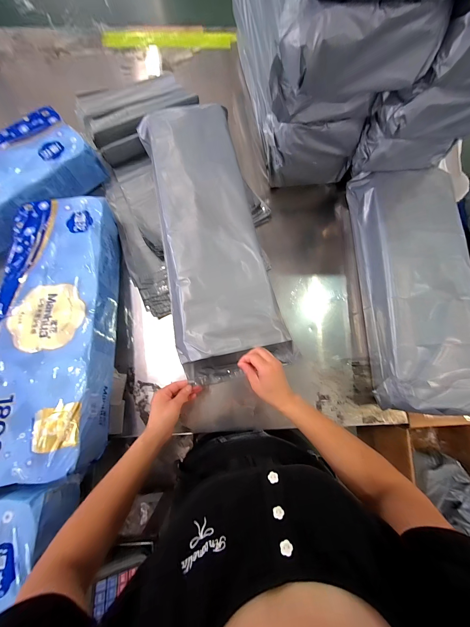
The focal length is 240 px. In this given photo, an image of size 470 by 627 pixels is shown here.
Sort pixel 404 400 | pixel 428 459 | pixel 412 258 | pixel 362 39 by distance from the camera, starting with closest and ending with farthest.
pixel 362 39, pixel 404 400, pixel 412 258, pixel 428 459

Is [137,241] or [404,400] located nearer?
[404,400]

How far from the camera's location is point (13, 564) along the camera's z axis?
1.086 feet

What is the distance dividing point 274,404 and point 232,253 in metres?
0.328

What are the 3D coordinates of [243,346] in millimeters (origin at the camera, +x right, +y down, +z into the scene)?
(18, 69, 510)

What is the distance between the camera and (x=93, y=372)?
0.468 metres

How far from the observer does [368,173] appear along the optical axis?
644 mm

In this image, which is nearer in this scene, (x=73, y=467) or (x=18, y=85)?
(x=73, y=467)

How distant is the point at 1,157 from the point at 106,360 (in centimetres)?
59.5

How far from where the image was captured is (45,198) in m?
0.638

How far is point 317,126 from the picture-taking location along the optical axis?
531 mm

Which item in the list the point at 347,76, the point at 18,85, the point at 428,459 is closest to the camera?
the point at 347,76

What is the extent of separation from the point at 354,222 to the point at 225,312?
0.476 metres

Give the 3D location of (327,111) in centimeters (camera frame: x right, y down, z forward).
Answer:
(19.2, -41.8, 50.4)

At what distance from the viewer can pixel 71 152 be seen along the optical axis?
62.9cm

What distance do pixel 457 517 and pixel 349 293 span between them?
2.051ft

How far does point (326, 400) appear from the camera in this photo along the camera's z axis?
1.939ft

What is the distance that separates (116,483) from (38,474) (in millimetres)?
129

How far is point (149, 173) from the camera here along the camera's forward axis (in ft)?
2.415

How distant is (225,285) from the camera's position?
1.739 ft

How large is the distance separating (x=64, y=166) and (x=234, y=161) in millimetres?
440

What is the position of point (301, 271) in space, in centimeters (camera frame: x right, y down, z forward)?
(18.7, -11.7, 68.4)

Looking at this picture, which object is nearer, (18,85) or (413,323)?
(413,323)
